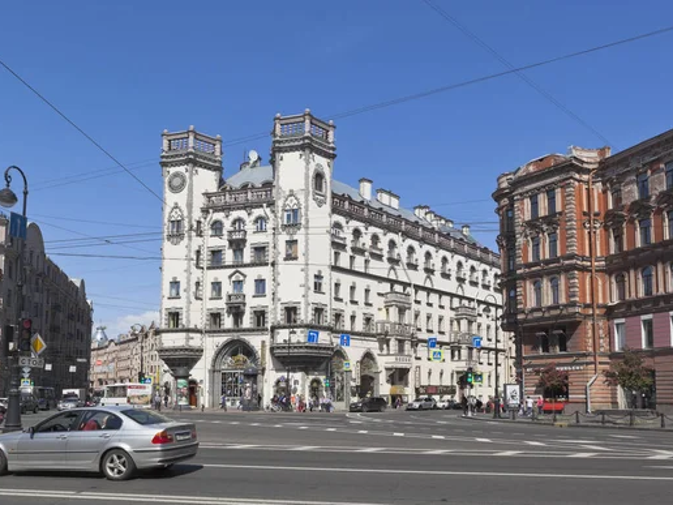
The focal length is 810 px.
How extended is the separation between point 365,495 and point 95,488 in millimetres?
4760

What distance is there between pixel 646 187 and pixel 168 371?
4911 cm

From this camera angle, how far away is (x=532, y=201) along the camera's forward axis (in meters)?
58.4

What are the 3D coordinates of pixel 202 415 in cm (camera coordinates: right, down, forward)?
(-961, 1172, 5807)

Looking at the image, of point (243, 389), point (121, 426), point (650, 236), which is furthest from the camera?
point (243, 389)

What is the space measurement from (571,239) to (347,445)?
33.7m

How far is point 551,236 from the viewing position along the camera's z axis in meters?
56.7

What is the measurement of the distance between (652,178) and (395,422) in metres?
22.2

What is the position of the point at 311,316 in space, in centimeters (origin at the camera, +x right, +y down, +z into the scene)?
(-233, 586, 7387)

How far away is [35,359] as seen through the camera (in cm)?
2854

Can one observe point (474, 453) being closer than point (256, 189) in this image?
Yes

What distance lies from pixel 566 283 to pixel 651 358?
25.4 ft

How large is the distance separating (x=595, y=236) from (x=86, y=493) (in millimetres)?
47002

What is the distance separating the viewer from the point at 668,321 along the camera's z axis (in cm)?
4843

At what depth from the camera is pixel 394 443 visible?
2692cm

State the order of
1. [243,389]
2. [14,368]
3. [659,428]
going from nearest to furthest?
1. [14,368]
2. [659,428]
3. [243,389]

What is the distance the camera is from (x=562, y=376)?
178ft

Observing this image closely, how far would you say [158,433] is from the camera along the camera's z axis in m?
15.0

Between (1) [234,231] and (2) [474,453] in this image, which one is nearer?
(2) [474,453]

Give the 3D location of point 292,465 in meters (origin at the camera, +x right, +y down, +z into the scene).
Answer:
(-0.99, 4.80, 18.21)

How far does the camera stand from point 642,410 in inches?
1855

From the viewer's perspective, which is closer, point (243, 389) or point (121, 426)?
point (121, 426)

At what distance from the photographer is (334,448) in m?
24.0
